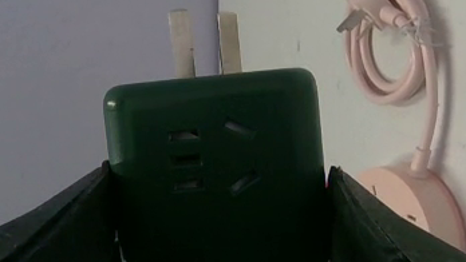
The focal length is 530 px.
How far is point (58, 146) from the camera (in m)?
0.657
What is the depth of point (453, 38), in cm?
33.6
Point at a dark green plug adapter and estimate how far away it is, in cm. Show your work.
Pixel: (217, 154)
Opposite edges: (116, 195), (323, 172)
Apparent size = √((323 − 116)² + (195 − 172)²) = 208 px
Actual size ≈ 5.4 cm
Distance = focal length × actual size / apparent size = 530 × 5.4 / 208 = 13.8 cm
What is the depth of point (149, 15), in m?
0.691
